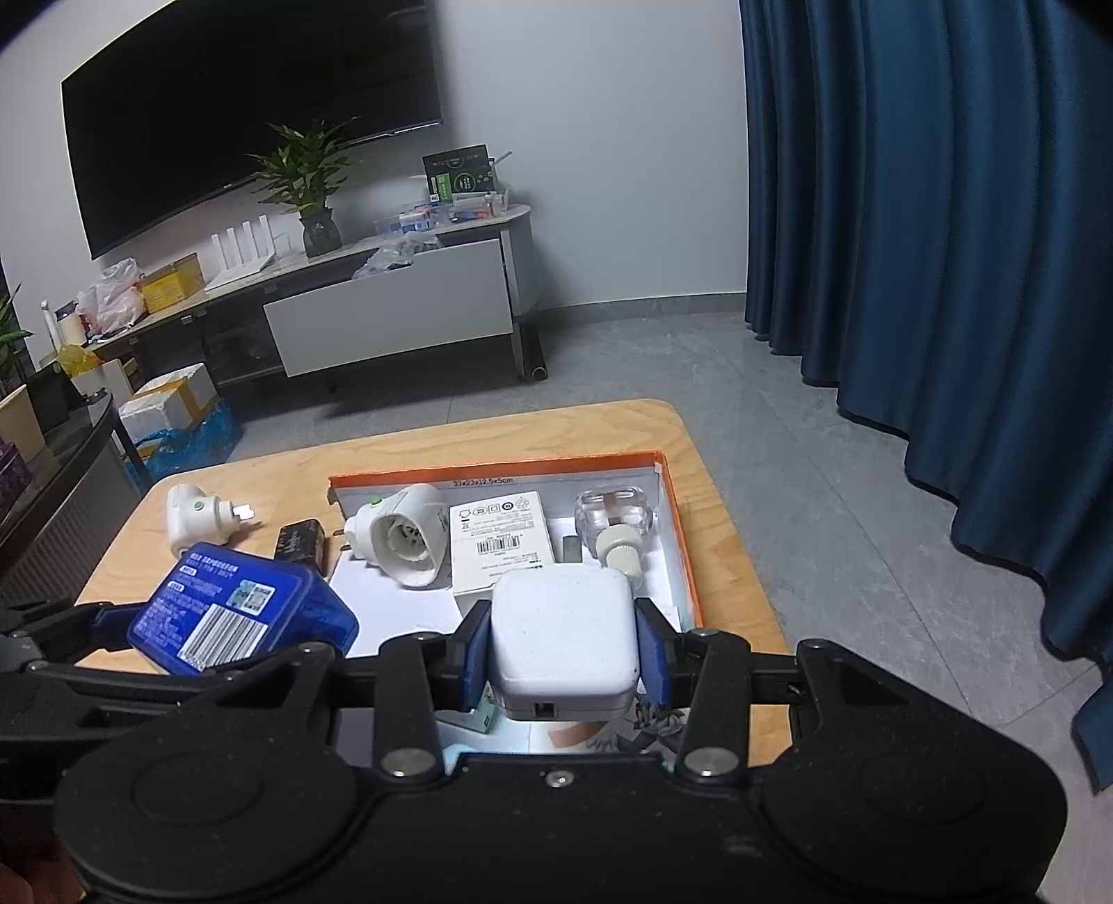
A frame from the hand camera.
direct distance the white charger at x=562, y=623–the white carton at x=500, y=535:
0.173 m
